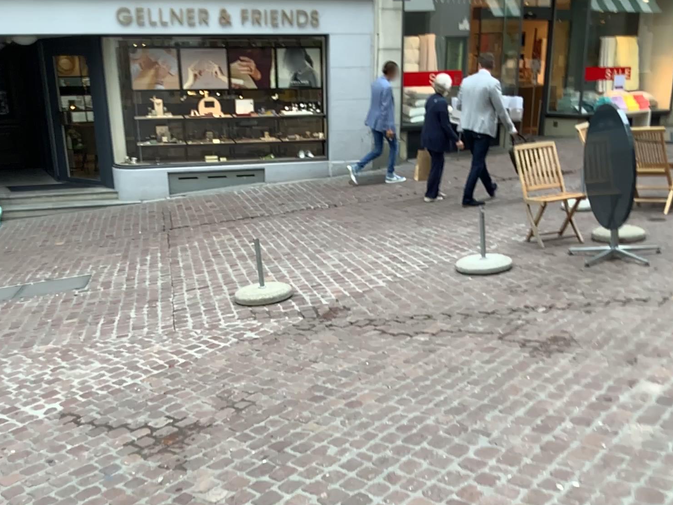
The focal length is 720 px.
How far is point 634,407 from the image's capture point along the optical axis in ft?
10.2

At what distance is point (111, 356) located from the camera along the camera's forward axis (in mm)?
4642

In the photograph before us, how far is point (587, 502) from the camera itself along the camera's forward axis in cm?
246

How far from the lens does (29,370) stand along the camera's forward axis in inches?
180

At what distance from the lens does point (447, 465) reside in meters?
2.80

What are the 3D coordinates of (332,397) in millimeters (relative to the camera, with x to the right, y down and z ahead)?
(-22, 733, 3595)

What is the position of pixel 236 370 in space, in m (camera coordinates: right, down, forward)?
(-0.58, 0.68, 4.15)

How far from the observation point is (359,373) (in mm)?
3866

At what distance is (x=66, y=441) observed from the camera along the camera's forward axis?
3434 mm

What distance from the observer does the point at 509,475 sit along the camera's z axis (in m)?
2.67

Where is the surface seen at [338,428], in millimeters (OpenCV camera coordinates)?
(11, 801, 3237)

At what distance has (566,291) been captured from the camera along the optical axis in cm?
491

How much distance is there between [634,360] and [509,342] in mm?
697
